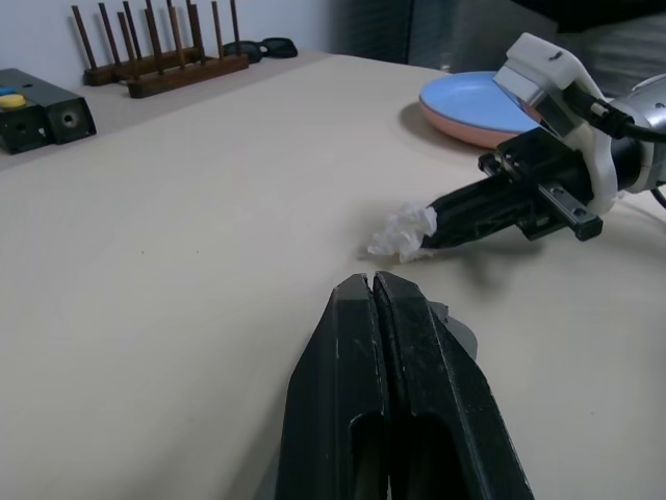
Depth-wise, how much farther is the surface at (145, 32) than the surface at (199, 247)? ~36.3 cm.
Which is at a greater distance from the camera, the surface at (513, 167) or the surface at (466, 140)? The surface at (466, 140).
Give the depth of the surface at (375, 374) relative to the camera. ~6.2 cm.
